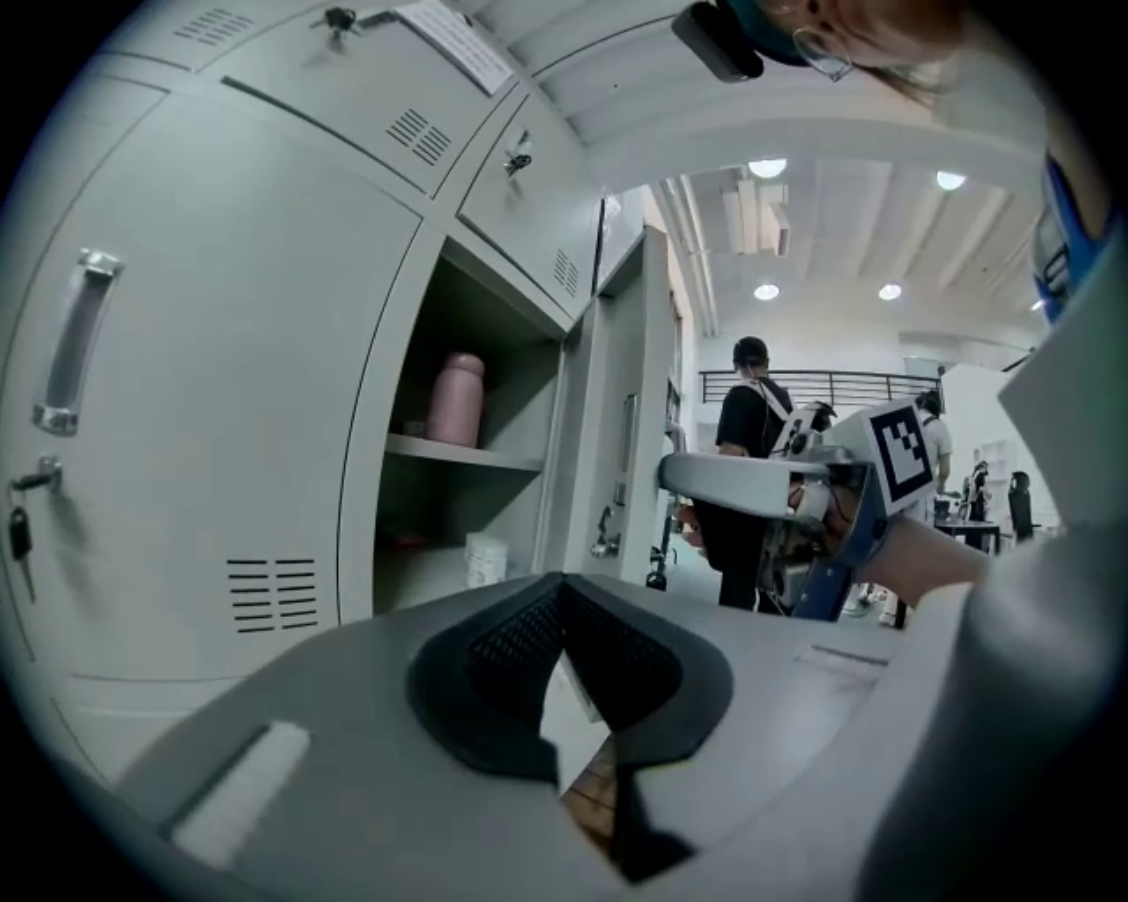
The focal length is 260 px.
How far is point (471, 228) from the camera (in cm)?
24.3
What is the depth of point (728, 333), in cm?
531.3
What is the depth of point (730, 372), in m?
5.378
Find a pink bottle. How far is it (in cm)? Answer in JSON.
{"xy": [455, 400], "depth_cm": 35.1}
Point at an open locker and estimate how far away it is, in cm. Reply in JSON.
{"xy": [462, 474], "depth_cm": 57.5}
